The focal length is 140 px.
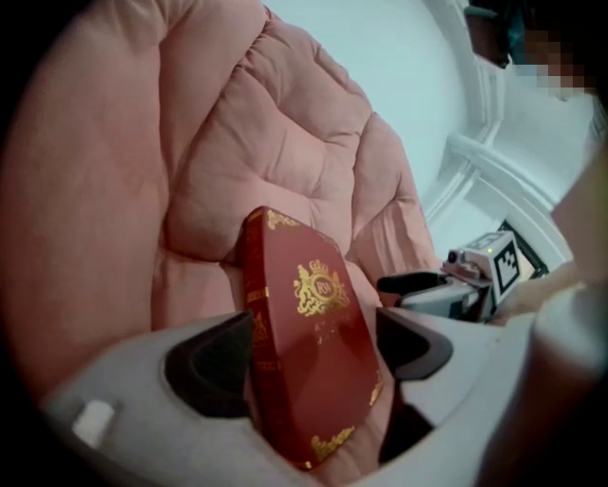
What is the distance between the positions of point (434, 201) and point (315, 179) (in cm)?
221.2

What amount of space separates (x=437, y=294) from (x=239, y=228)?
233 millimetres

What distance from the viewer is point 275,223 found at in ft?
0.539

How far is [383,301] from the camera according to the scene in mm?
269

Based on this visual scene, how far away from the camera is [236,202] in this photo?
161mm

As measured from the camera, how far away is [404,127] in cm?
93.7

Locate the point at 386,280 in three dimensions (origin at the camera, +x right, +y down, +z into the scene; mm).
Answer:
(123, 57, 205)

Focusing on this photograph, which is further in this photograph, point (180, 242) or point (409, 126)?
point (409, 126)

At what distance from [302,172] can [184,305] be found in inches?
10.81

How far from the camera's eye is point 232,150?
153 millimetres

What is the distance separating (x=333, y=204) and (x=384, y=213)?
0.452 feet

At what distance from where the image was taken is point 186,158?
0.375 feet

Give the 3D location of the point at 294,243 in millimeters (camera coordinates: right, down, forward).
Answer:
(-17, -1, 172)

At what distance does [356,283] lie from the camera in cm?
27.3

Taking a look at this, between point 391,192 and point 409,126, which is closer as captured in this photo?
point 391,192

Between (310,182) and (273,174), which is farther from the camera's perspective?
(310,182)

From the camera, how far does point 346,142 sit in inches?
12.11

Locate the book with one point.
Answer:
[309,361]
